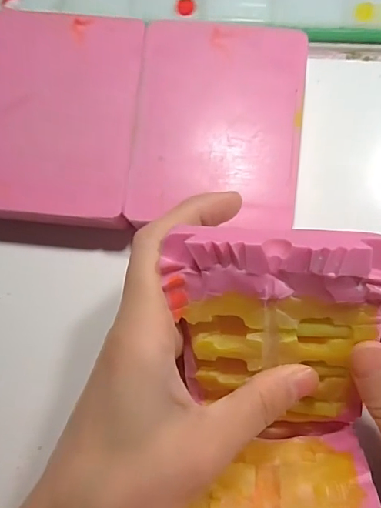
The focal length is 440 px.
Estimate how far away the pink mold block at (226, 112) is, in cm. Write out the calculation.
Opposite edges: (239, 24), (239, 225)
Real span ≈ 9.8 cm
Span in the image = 225 − 24 = 201 px
Distance from the camera = focal length × real span ÷ span in the image = 440 × 9.8 ÷ 201 = 21.5 cm
